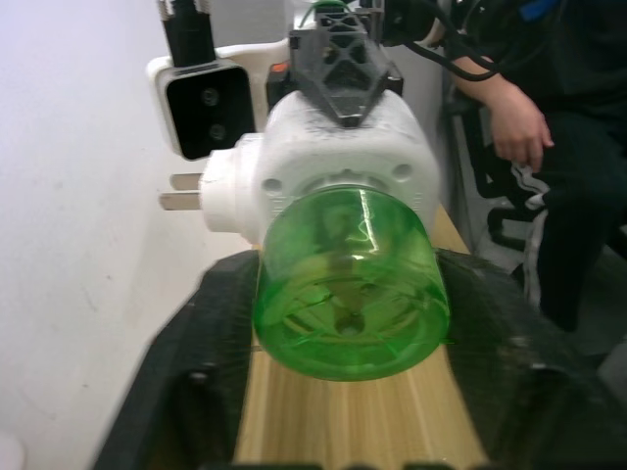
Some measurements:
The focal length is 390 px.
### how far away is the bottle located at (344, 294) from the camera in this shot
That's 8.0 cm.

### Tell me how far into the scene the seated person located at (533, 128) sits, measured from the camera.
76.8 cm.

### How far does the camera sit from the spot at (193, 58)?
17.9 cm, roughly.

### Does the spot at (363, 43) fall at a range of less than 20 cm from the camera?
Yes.

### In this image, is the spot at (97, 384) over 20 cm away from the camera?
Yes.

